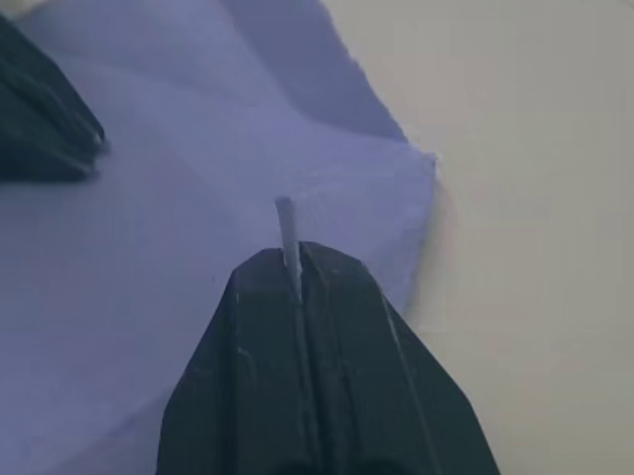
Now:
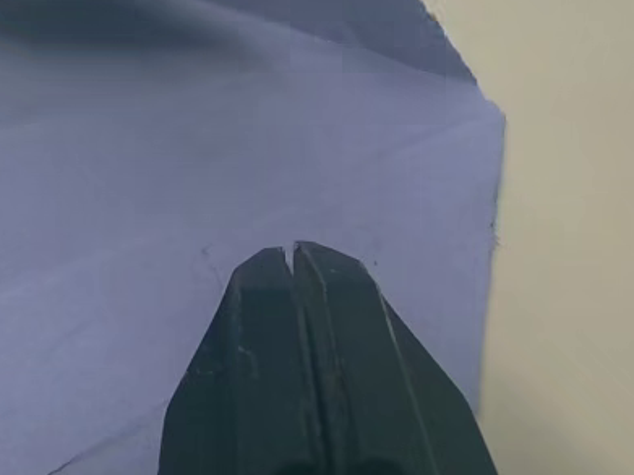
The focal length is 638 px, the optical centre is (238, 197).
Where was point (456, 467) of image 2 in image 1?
on the gripper
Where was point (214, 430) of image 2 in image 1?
on the gripper
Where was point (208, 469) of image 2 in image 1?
on the gripper
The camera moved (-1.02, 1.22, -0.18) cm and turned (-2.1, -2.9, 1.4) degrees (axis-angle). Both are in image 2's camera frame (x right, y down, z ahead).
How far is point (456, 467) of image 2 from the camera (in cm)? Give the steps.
Match in image 1: it moves with the camera, so can't triangulate
Depth by eye ≈ 5.9 cm
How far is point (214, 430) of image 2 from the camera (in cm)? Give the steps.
Match in image 1: it moves with the camera, so can't triangulate
Depth by eye ≈ 6.2 cm
